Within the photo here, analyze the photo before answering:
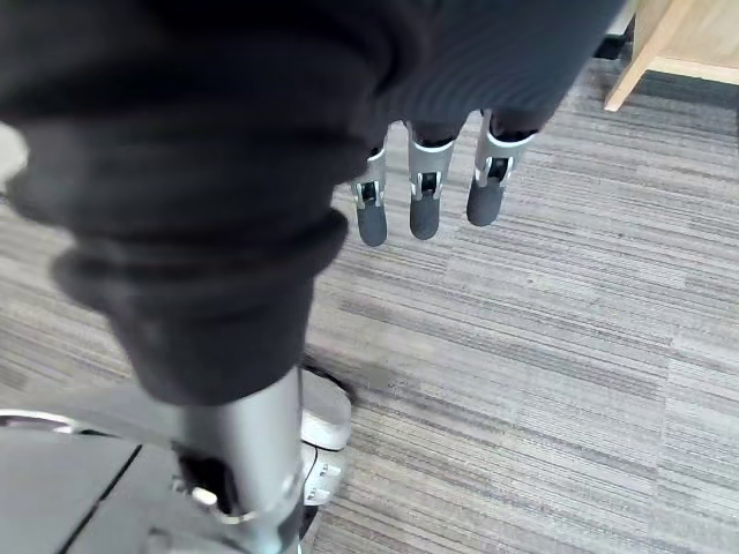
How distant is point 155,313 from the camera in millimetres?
65

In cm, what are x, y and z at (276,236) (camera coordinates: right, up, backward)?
(-1.4, 1.1, -6.6)

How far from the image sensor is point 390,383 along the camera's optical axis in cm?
55.5

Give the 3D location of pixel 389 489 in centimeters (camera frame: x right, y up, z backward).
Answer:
(5.3, -27.5, -51.4)

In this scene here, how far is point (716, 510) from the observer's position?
457mm

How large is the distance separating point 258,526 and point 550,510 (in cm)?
51.1

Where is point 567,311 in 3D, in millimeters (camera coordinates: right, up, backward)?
(323, -25, -548)

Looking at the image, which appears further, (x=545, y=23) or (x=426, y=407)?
(x=426, y=407)

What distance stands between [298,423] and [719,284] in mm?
695

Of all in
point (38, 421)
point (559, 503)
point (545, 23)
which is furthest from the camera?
point (559, 503)

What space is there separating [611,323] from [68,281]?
25.13 inches

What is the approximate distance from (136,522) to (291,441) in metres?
0.109

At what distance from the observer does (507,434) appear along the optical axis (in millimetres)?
514

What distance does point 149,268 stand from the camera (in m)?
0.060

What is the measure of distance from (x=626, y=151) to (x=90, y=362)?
99.2 cm

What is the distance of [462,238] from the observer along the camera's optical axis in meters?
0.603

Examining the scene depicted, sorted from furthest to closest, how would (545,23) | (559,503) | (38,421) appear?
(559,503), (38,421), (545,23)

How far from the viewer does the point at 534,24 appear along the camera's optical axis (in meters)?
0.066

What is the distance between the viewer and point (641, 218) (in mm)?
567

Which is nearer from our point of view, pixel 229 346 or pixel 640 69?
pixel 229 346

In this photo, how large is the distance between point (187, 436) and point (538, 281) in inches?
22.75

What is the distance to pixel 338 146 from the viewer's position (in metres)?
0.063
